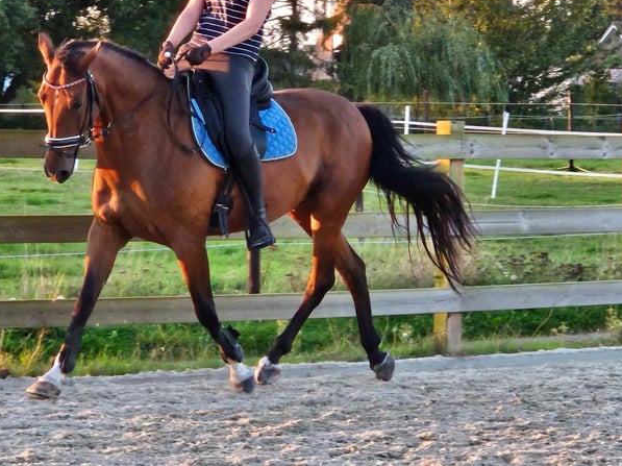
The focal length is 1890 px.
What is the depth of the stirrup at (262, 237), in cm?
999.2
